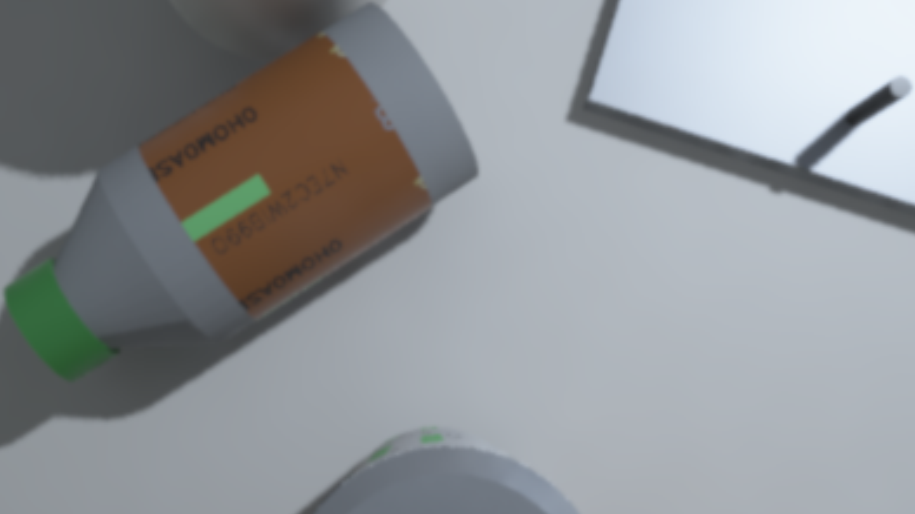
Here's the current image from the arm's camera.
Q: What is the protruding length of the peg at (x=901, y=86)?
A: 0.029 metres.
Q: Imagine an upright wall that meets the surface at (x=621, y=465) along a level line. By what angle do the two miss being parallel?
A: 90°.
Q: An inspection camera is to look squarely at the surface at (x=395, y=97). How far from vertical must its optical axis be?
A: 9°.
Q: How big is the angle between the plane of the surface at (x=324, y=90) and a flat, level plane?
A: 14°.
